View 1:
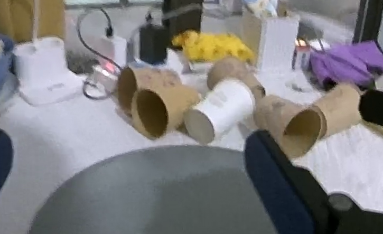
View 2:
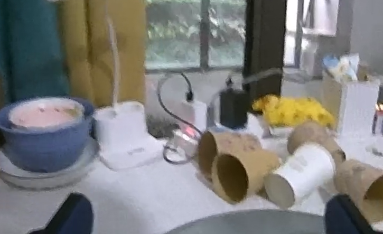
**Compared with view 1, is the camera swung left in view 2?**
Yes

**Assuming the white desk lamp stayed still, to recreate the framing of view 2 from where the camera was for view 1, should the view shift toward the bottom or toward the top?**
Toward the top

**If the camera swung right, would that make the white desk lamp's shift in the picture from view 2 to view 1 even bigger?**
Yes

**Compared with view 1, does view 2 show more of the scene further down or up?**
Up

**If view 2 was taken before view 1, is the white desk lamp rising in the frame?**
Yes

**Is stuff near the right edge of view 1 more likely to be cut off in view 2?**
Yes

